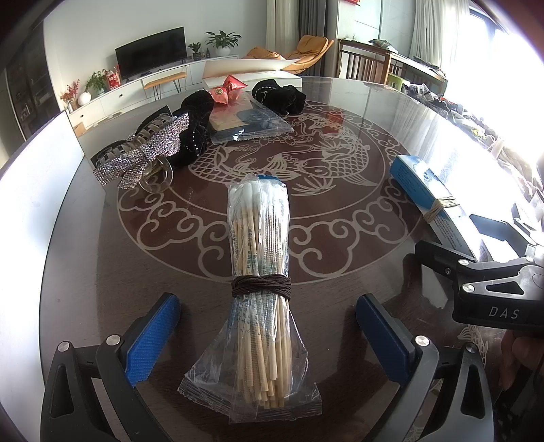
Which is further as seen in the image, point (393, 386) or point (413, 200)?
point (413, 200)

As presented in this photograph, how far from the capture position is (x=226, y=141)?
0.200 m

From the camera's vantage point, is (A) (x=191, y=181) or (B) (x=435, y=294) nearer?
(B) (x=435, y=294)

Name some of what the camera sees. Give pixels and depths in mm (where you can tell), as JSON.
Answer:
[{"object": "box", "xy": [428, 197], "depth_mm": 135}, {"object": "dark round table", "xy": [339, 238], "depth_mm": 136}, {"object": "black velvet scrunchie", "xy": [197, 128], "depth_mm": 176}, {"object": "red bow", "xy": [227, 88], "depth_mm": 271}, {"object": "white panel", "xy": [30, 210]}]

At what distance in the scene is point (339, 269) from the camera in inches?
4.85

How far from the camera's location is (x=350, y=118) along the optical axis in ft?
0.877

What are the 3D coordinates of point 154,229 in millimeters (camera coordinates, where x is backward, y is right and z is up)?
(-141, -84, 5)

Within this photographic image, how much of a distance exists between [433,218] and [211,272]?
176 mm

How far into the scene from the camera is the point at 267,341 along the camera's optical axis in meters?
0.076

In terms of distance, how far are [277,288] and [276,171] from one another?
12.0 centimetres

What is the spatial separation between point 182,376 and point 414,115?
23.18 inches

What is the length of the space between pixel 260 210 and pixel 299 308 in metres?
0.057

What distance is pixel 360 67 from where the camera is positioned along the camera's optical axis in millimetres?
1438

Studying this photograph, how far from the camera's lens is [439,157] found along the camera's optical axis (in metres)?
0.224

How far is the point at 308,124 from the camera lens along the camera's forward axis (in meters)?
0.241

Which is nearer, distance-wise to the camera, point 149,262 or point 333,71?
point 149,262

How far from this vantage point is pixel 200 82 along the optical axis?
1922 millimetres

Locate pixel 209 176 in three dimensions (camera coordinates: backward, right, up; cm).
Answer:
(-17.5, -5.1, 5.2)
